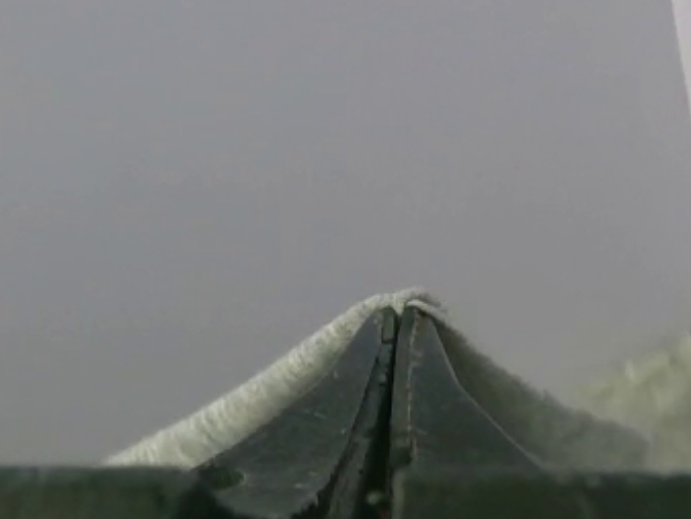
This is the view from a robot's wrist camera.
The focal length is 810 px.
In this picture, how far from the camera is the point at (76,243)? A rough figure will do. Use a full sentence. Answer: The range from the camera to the point at (76,243) is 57 centimeters.
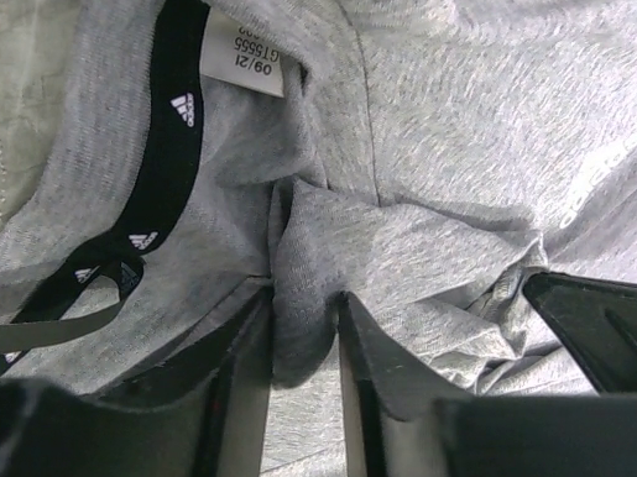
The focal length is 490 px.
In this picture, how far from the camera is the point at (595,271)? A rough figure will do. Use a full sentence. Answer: The range from the camera to the point at (595,271) is 30 centimeters.
